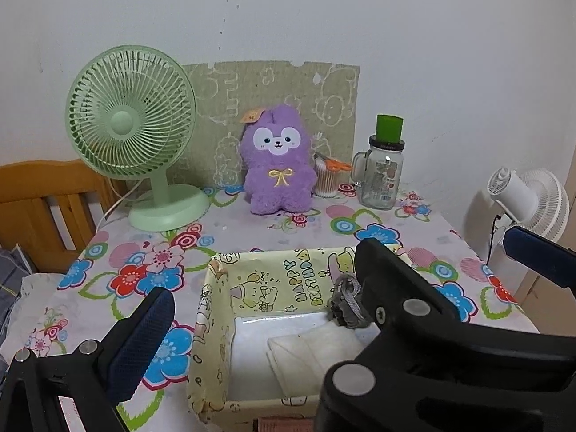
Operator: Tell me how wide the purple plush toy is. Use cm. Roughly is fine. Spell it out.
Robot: Fourteen centimetres.
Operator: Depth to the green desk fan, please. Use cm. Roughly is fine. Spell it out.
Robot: Thirty-four centimetres.
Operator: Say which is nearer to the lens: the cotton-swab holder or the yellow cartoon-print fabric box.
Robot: The yellow cartoon-print fabric box.
